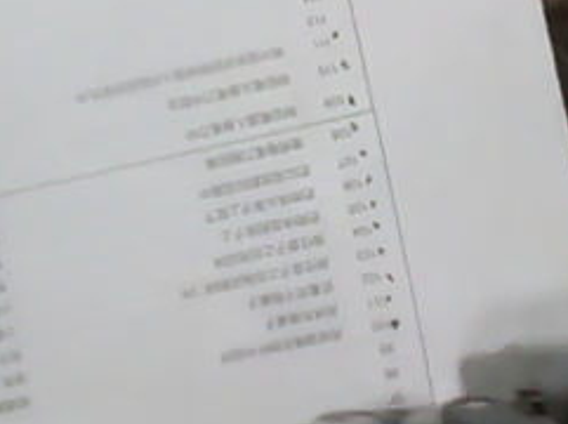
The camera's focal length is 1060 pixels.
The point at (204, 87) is 0 cm above the table.
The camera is 25 cm above the table.
